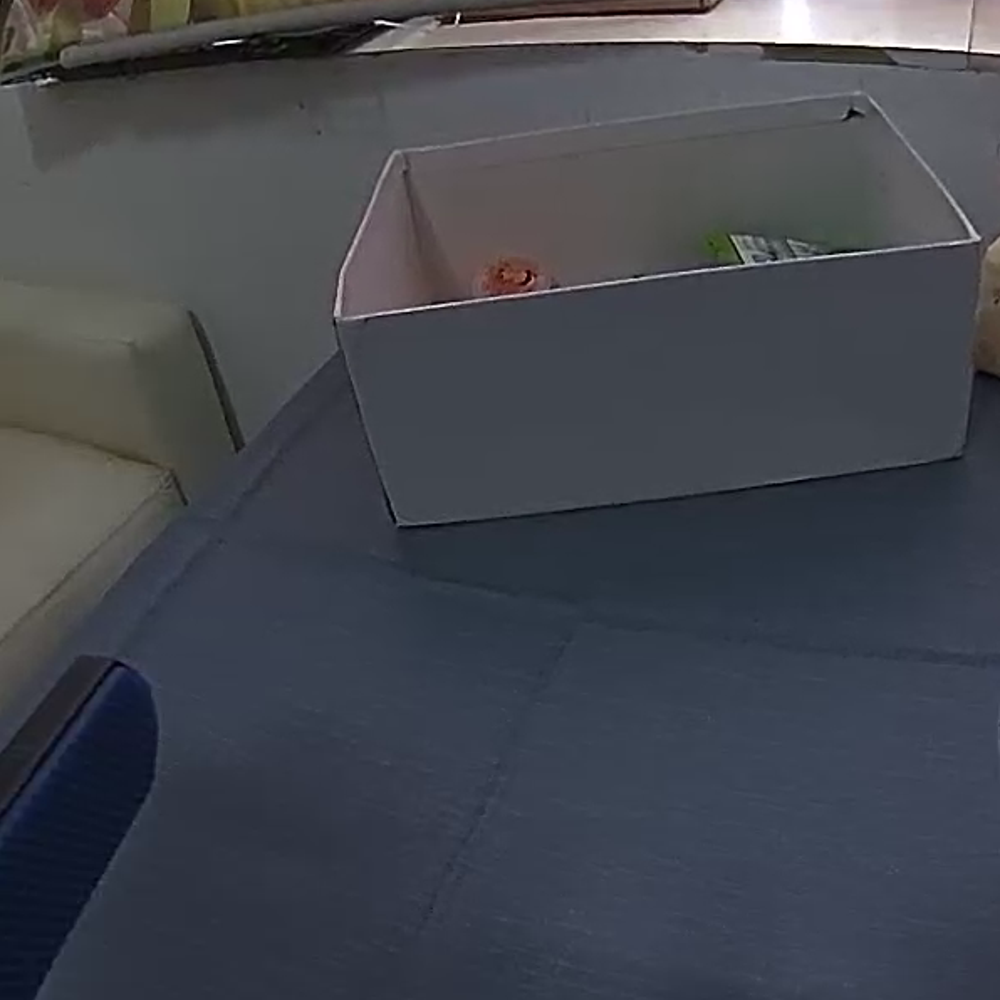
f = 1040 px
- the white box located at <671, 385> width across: 283 millimetres
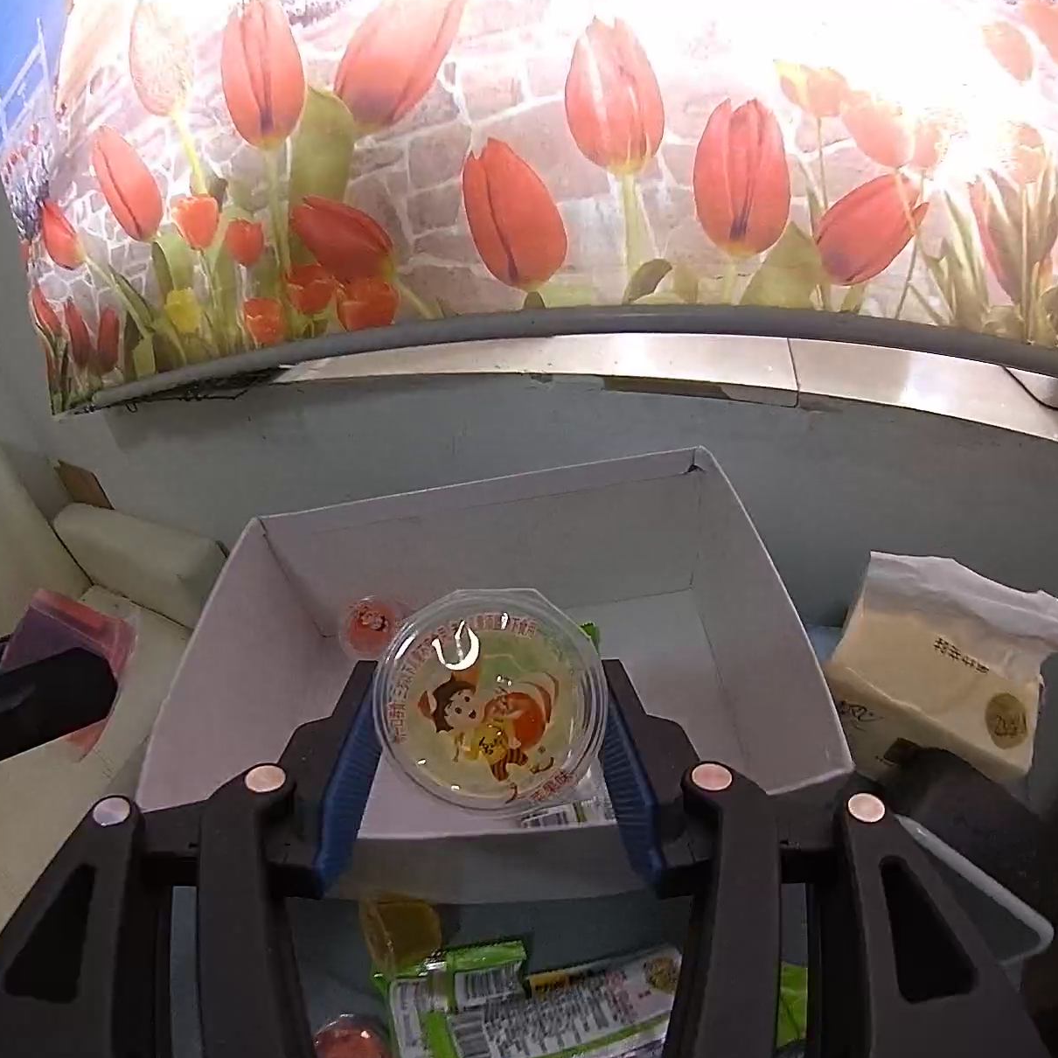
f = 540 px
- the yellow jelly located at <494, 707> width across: 47 millimetres
